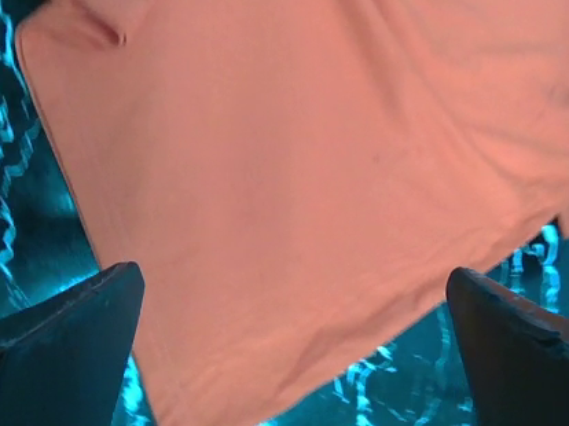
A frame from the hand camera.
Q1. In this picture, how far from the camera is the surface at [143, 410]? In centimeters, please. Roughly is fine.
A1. 28 centimeters

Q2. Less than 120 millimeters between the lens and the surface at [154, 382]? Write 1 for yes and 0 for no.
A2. 0

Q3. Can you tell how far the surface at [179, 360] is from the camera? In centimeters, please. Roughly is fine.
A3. 29 centimeters

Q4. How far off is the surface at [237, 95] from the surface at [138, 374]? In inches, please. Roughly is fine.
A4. 6 inches

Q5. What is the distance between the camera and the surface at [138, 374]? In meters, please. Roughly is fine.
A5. 0.28 meters

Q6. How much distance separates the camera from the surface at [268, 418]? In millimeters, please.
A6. 312 millimeters

